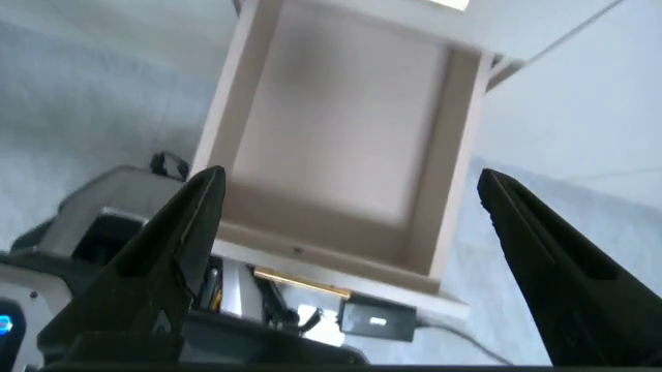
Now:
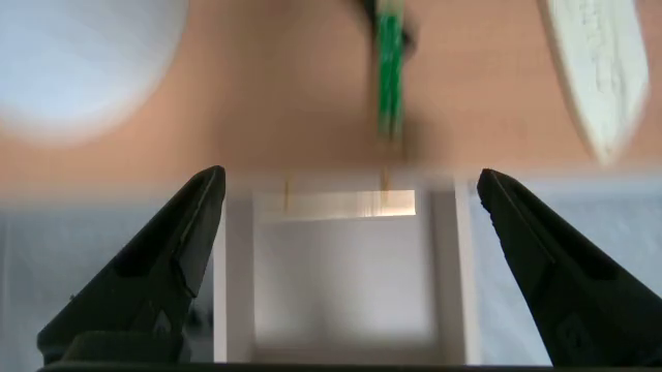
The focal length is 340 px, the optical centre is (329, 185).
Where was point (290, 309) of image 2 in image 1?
[273, 155]
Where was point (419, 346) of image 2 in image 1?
[386, 227]
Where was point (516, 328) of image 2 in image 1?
[457, 281]
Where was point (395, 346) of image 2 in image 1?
[364, 220]
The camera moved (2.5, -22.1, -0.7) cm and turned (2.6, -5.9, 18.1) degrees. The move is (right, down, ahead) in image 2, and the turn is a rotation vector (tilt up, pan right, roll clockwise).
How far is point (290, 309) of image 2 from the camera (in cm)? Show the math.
In image 1: (273, 155)
Lens distortion: small
Without the rotation = (273, 155) rotated by (-2.6, 5.9, -18.1) degrees = (304, 184)
Disparity in y = 184 − 309 = -125 px
Pixels from centre = 184 − 185 = -1 px
Depth = (focal length × move down − pixels from centre × move ahead) / disparity = (340 × (-22.1) − (-1) × (-0.7)) / (-125) = (-7514 − 0.7) / (-125) = -7514.7 / (-125) = 60.1 cm
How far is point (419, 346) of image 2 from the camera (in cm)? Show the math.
In image 1: (386, 227)
Lens distortion: small
Without the rotation = (386, 227) rotated by (-2.6, 5.9, -18.1) degrees = (436, 218)
Disparity in y = 218 − 346 = -128 px
Pixels from centre = 218 − 185 = 33 px
Depth = (focal length × move down − pixels from centre × move ahead) / disparity = (340 × (-22.1) − 33 × (-0.7)) / (-128) = (-7514 − (-23.1)) / (-128) = -7490.9 / (-128) = 58.5 cm
